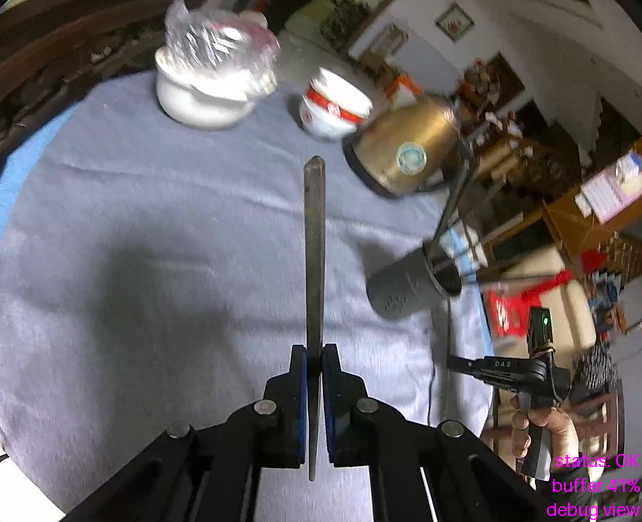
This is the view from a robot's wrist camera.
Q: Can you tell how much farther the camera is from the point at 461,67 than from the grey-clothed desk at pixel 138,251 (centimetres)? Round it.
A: approx. 311 cm
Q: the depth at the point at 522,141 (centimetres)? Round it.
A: approx. 232 cm
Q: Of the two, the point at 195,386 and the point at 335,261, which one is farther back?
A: the point at 335,261
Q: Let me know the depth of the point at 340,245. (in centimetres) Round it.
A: approx. 37 cm
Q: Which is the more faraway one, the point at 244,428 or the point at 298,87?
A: the point at 298,87
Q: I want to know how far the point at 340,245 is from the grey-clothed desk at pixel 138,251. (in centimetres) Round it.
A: approx. 25 cm
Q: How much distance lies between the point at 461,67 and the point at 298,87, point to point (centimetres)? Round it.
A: approx. 463 cm
